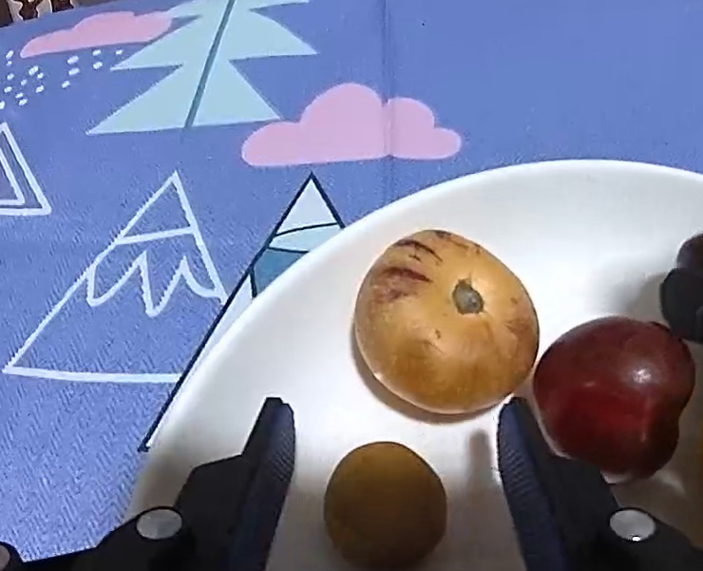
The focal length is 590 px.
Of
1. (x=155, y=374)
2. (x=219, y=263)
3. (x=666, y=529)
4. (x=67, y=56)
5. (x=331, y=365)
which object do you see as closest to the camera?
(x=666, y=529)

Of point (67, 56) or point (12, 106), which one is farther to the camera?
point (67, 56)

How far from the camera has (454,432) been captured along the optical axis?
147mm

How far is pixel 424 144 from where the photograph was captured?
0.225 meters

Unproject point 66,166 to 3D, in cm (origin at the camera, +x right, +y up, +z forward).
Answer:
(-12.4, 5.0, 22.8)

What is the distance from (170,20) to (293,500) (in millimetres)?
273

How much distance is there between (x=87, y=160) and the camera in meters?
0.230

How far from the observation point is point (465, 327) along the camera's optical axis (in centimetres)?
13.2

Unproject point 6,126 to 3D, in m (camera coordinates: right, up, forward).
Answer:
(-0.177, 0.078, 0.252)

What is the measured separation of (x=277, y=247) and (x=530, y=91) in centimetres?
13.7

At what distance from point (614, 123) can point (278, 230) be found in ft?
0.502

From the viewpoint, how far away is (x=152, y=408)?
0.161 metres

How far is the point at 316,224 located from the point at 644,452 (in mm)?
130

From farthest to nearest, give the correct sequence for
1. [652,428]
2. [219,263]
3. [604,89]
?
[604,89] > [219,263] > [652,428]

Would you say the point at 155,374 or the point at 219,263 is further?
the point at 219,263

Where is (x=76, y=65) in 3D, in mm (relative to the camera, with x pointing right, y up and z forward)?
(-152, 118, 278)

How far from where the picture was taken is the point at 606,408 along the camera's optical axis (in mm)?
116

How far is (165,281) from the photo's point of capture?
18.9 centimetres

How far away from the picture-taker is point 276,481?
0.348 ft

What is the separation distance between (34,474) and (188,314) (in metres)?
0.071

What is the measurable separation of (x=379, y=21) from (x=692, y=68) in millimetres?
172

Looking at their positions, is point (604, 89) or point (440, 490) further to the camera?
point (604, 89)

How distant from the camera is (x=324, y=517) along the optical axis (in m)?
0.124
